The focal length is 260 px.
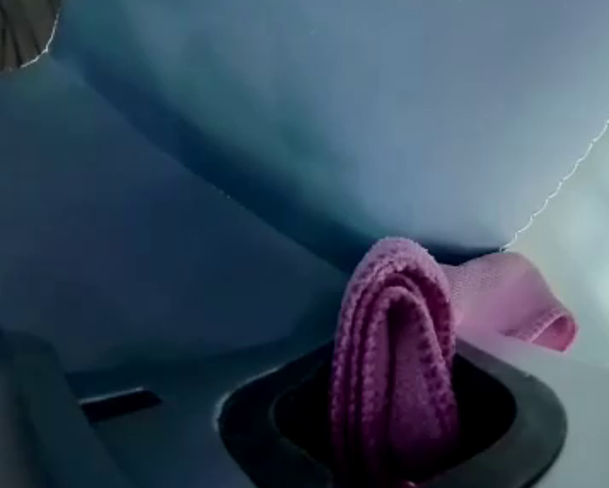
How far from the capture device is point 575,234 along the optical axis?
0.430 meters

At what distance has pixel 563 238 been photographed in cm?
45.2

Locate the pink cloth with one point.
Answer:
[396,352]

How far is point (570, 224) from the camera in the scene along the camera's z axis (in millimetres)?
424

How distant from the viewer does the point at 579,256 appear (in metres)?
0.456

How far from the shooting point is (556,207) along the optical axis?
0.421 meters

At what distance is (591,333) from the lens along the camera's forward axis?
0.571 meters

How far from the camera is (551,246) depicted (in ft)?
1.577
